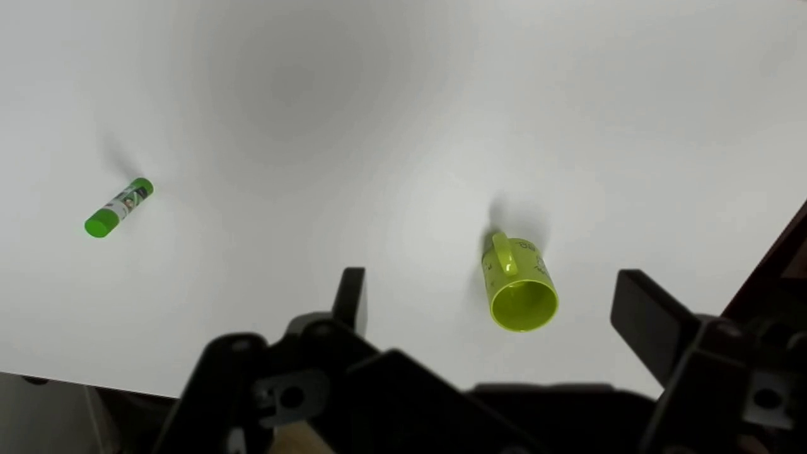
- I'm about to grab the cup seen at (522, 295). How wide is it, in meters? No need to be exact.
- The cup seen at (522, 295): about 0.08 m.
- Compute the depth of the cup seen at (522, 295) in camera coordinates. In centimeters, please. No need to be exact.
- Its depth is about 64 cm.
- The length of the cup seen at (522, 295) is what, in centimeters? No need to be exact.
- My estimate is 12 cm.
